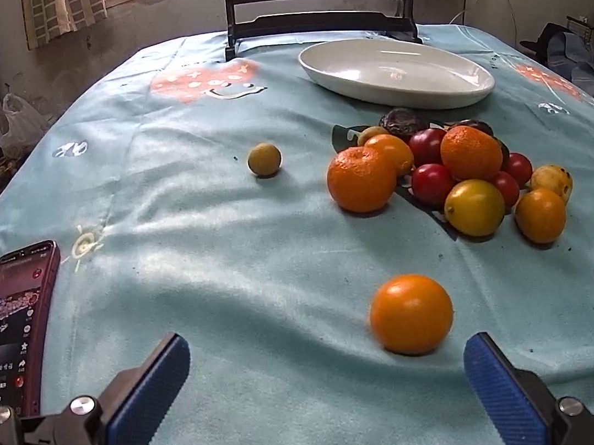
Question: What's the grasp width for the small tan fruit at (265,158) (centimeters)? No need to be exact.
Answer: 3 cm.

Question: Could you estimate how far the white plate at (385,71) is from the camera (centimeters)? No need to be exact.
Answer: 43 cm.

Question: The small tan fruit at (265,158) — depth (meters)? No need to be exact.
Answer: 0.25 m.

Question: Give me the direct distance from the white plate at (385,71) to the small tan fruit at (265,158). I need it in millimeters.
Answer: 279 mm.

